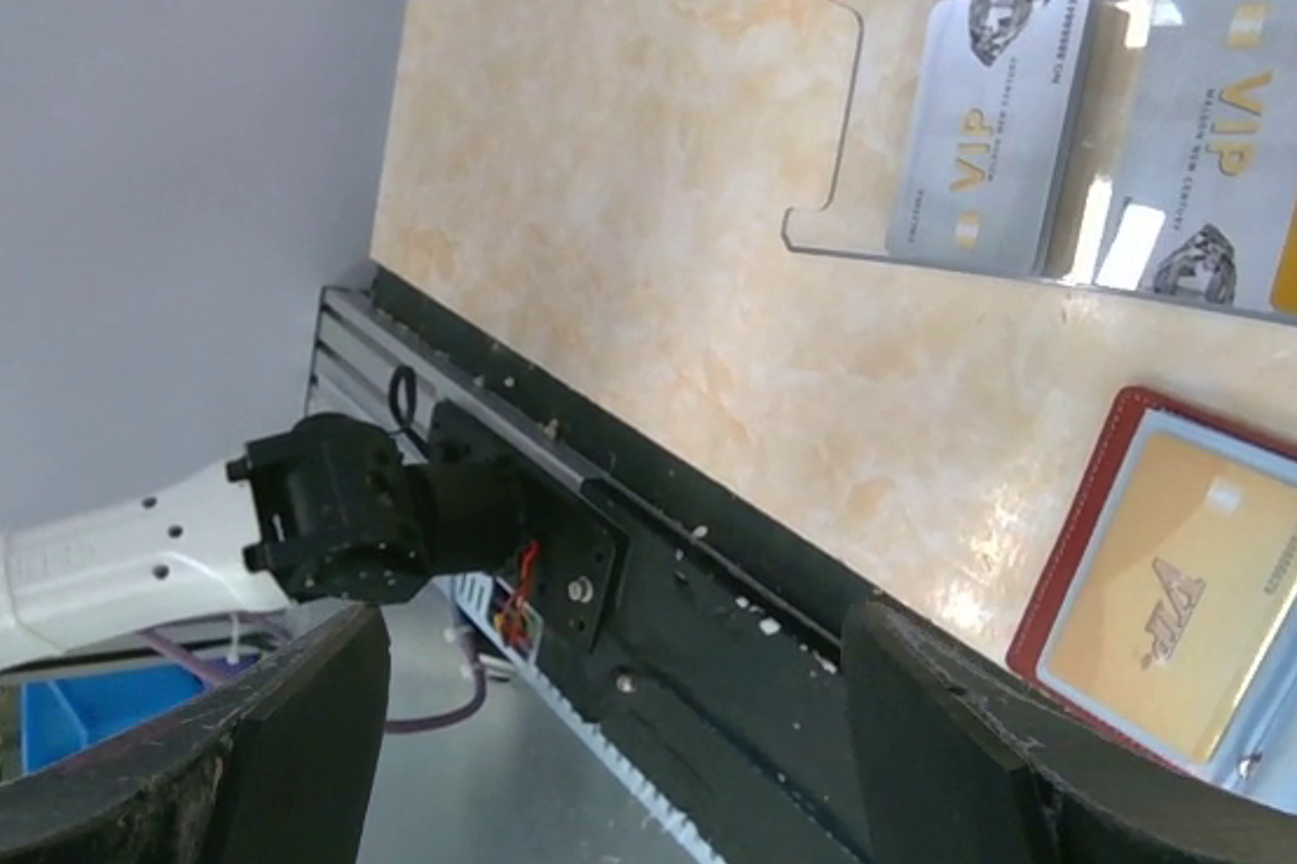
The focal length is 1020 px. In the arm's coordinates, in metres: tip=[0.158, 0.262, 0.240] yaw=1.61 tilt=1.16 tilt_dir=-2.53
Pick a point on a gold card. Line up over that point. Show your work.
Gold card: at (1209, 532)
Where the gripper would land: (1215, 559)
Error right in the image: about -0.002 m
Error up in the image: about 0.007 m
Image right, in the arm's axes = (cos(yaw), sin(yaw)) = (cos(1.61), sin(1.61)) = (-0.039, 0.999)
Image up, in the arm's axes = (-sin(yaw), cos(yaw)) = (-0.999, -0.039)
Move = error right * image right + error up * image up = -0.002 * (-0.039, 0.999) + 0.007 * (-0.999, -0.039) = (-0.007, -0.002) m
Target = tip + move = (0.158, 0.262) + (-0.007, -0.002) = (0.151, 0.260) m
Distance to move = sqrt((-0.007)^2 + (-0.002)^2) = 0.007 m
Already lined up (within 0.02 m)? 0.007 < 0.02, so yes
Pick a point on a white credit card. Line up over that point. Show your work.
White credit card: at (1003, 40)
Where the gripper would land: (1215, 559)
Error right in the image: about -0.058 m
Error up in the image: about 0.164 m
Image right, in the arm's axes = (cos(yaw), sin(yaw)) = (cos(1.61), sin(1.61)) = (-0.039, 0.999)
Image up, in the arm's axes = (-sin(yaw), cos(yaw)) = (-0.999, -0.039)
Move = error right * image right + error up * image up = -0.058 * (-0.039, 0.999) + 0.164 * (-0.999, -0.039) = (-0.162, -0.064) m
Target = tip + move = (0.158, 0.262) + (-0.162, -0.064) = (-0.004, 0.198) m
Distance to move = sqrt((-0.162)^2 + (-0.064)^2) = 0.174 m
Already lined up (within 0.02 m)? 0.174 >= 0.02, so no
